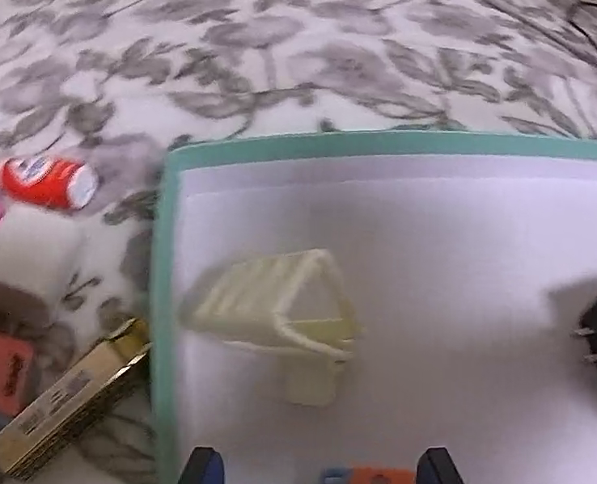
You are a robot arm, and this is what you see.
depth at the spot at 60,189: 22.5 cm.
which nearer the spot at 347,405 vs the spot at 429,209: The spot at 347,405.
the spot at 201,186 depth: 23.4 cm.
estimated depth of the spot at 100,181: 24.9 cm.
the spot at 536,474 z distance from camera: 16.5 cm.
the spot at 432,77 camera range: 31.2 cm.
